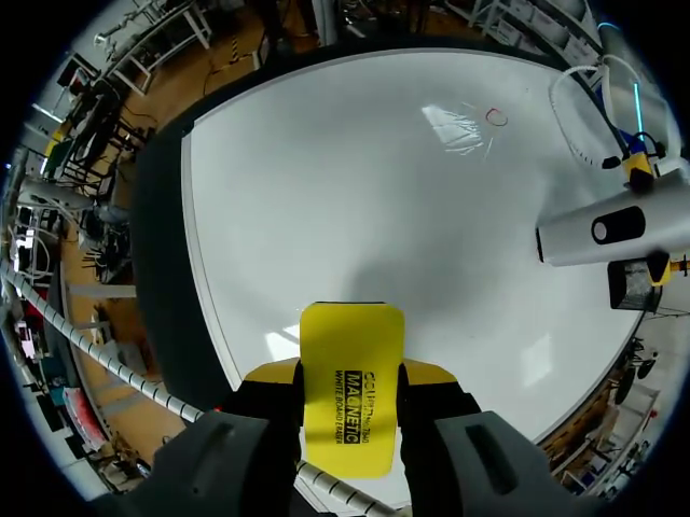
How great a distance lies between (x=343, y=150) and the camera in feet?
0.651

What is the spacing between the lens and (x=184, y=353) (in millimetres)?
194

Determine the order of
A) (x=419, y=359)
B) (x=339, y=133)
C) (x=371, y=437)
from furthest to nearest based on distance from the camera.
1. (x=339, y=133)
2. (x=419, y=359)
3. (x=371, y=437)

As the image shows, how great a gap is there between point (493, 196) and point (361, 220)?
13.5 cm

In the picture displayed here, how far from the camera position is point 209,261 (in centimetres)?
19.7

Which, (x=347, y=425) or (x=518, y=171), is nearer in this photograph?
(x=347, y=425)

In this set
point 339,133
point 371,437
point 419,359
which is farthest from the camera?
point 339,133

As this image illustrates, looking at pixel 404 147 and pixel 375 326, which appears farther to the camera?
pixel 404 147

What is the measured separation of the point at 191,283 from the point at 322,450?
206mm

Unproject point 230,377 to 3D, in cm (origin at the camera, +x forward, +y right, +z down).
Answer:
(18.6, -12.2, 11.6)

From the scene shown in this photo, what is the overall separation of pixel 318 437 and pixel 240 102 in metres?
0.345

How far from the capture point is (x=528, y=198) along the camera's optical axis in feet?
0.602

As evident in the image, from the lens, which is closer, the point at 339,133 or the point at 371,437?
the point at 371,437

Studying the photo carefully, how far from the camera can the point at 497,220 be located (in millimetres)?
184

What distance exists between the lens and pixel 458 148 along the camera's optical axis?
19.2cm

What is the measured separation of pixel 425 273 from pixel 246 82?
0.342m

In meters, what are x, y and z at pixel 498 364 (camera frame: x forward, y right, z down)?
(0.172, 0.145, 0.099)

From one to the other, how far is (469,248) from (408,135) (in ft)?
0.412

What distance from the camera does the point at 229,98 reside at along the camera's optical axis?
0.718 ft

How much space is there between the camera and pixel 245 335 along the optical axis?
188 mm

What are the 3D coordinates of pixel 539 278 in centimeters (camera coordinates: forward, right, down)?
(17.6, 19.7, 1.5)

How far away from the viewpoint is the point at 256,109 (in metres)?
0.211

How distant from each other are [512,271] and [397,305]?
121 mm
